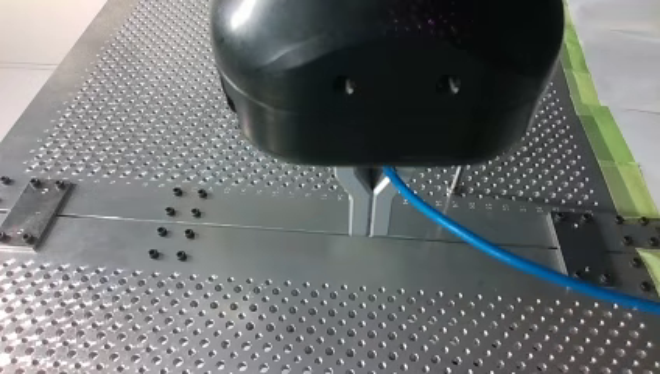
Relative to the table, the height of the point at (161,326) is 0.0 inches.
